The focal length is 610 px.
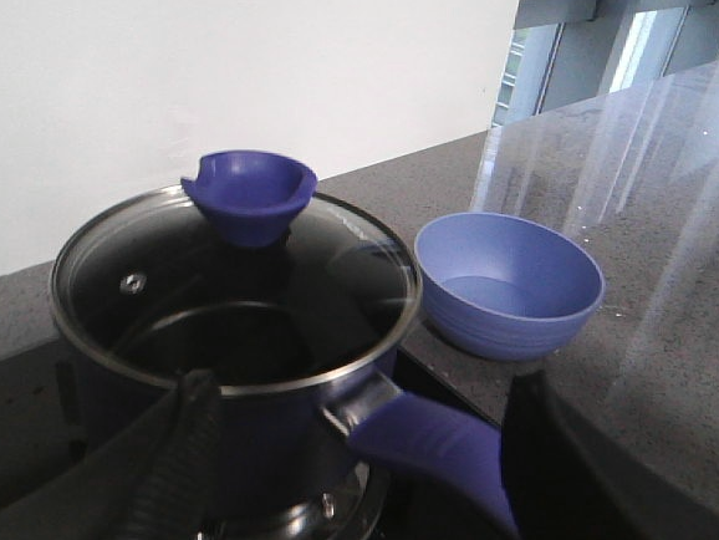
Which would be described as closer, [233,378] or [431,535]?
[233,378]

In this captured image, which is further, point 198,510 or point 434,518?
point 434,518

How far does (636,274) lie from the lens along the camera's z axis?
60.2cm

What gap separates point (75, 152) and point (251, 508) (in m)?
0.335

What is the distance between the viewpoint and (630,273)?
0.603 m

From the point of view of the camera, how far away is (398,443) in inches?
9.09

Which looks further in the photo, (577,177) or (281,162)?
(577,177)

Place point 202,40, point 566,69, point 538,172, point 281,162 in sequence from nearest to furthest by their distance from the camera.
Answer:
point 281,162 → point 202,40 → point 538,172 → point 566,69

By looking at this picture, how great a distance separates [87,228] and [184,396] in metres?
0.241

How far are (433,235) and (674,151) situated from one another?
557mm

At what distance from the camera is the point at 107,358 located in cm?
23.9

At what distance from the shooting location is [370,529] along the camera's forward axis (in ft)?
1.111

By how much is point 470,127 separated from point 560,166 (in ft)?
0.464

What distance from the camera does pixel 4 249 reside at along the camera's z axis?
486mm

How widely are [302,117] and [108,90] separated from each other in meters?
0.205

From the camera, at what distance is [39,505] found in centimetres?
7.2

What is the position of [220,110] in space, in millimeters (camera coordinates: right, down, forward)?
(-126, -145, 555)

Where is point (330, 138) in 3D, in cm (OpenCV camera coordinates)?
(-3.2, -14.5, 67.3)

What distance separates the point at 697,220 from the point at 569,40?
43.03 inches

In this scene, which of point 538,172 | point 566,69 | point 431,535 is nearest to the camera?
point 431,535

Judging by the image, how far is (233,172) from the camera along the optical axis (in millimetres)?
288

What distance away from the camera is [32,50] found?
0.426 meters

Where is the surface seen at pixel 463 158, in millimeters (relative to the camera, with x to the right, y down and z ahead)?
(132, -142, 773)
